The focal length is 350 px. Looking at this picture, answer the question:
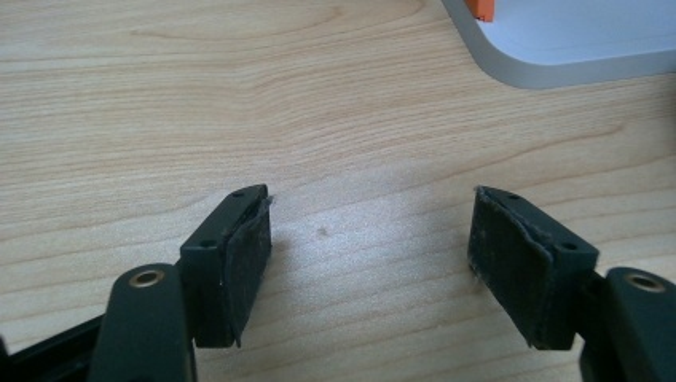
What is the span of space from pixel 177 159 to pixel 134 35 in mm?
78

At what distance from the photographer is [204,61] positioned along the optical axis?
0.149 metres

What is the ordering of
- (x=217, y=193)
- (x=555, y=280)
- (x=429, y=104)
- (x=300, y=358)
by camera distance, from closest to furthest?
(x=555, y=280), (x=300, y=358), (x=217, y=193), (x=429, y=104)

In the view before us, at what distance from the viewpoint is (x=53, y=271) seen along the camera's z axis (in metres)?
0.103

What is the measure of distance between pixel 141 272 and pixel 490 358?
0.088m

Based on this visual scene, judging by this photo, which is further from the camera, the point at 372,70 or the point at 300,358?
the point at 372,70

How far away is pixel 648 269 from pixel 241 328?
119 mm

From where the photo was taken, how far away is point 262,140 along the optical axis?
0.419 feet

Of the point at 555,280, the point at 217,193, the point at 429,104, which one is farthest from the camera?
the point at 429,104

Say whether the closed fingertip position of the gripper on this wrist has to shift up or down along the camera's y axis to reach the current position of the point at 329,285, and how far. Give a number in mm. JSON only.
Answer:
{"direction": "down", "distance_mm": 21}

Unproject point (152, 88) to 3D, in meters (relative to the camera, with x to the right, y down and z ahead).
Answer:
(-0.076, -0.042, 0.141)

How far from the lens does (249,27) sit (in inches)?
6.32

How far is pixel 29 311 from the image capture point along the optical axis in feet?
0.320

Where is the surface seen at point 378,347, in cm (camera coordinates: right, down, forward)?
(1.1, 4.3, 9.3)

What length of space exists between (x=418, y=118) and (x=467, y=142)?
21 mm

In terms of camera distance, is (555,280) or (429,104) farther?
(429,104)

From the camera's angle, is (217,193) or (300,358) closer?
(300,358)

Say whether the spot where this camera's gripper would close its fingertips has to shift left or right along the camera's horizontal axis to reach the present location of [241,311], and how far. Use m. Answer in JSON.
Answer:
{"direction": "left", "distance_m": 0.031}

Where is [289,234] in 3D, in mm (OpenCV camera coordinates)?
(-15, 14, 109)

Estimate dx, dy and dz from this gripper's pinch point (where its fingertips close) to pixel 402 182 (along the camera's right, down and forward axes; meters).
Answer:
(0.012, -0.009, 0.007)

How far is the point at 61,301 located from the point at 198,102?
81 mm

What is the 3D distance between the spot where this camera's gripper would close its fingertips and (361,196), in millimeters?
6

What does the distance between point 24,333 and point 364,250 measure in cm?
9.8

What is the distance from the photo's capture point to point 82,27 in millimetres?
160

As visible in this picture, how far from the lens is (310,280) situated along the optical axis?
4.02 inches

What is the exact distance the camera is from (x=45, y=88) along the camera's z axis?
14.1 cm

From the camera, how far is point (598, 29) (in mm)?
147
